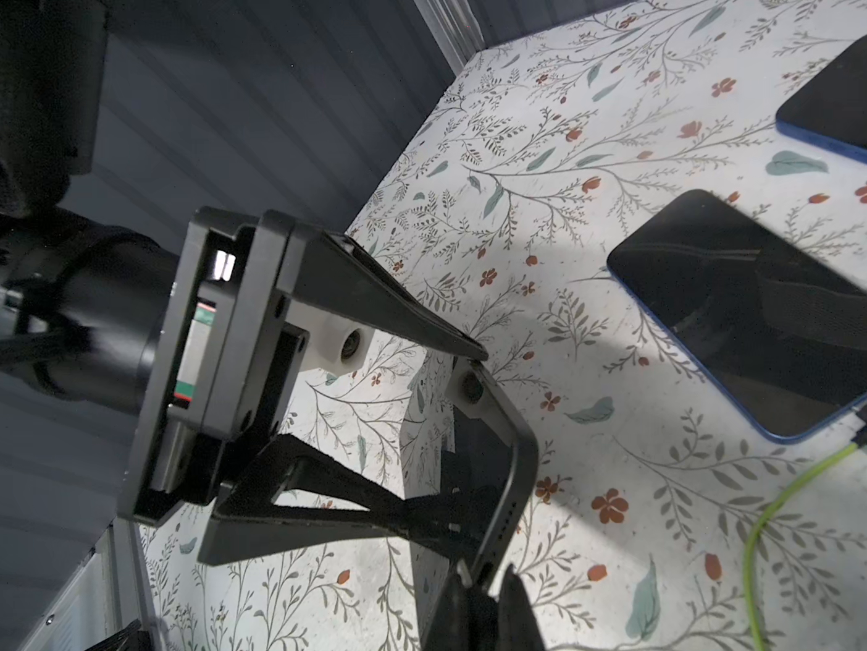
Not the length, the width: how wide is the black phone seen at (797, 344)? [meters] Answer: roughly 0.075 m
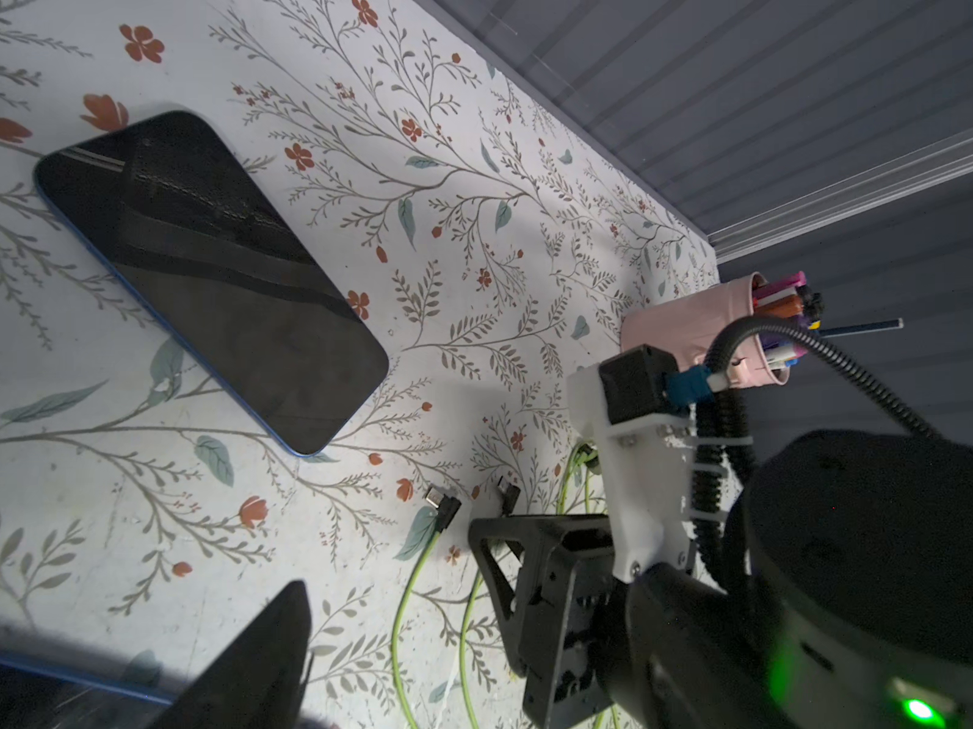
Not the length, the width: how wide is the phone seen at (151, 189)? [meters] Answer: roughly 0.072 m
